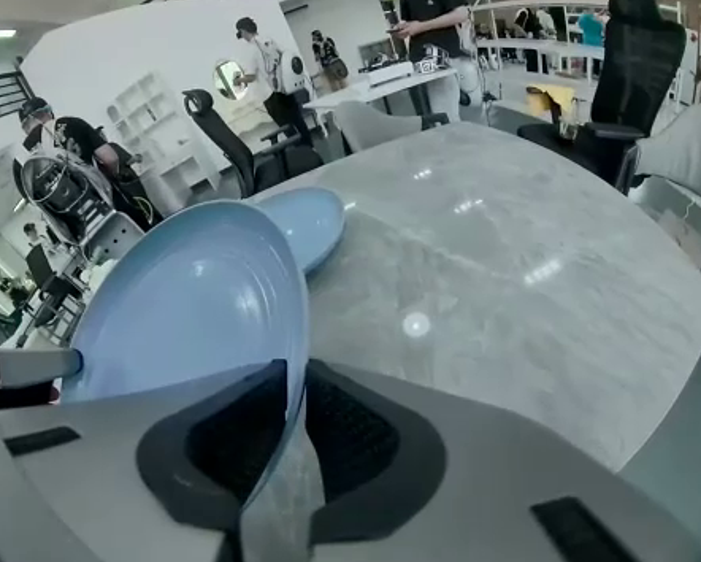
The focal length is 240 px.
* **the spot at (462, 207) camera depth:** 34.5cm.
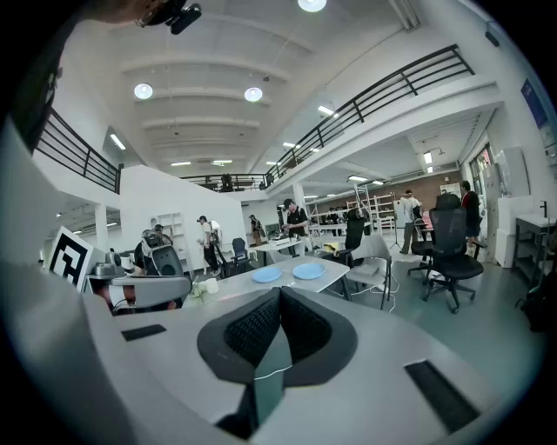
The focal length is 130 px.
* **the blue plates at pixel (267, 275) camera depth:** 103.1cm.
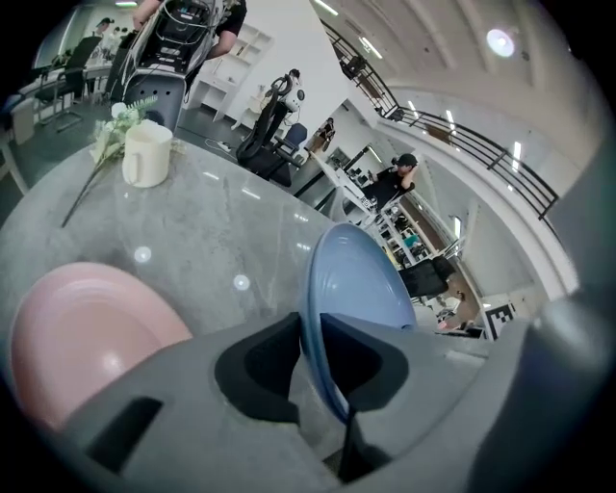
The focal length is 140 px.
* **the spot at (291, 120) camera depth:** 263.3cm.
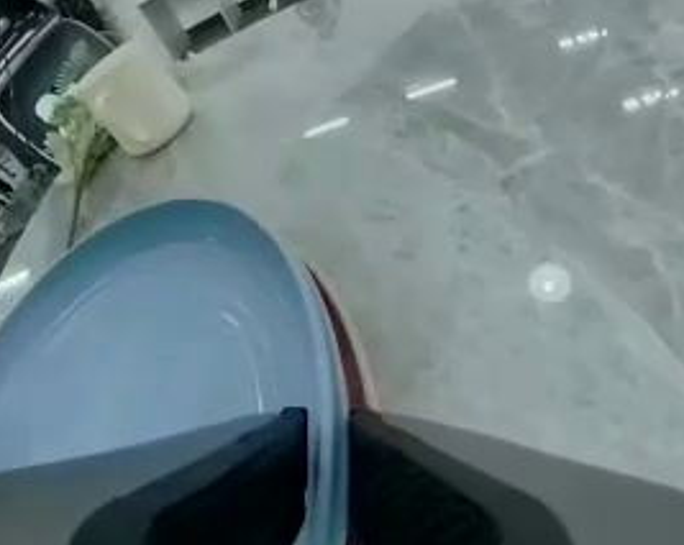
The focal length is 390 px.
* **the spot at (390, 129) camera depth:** 24.0cm.
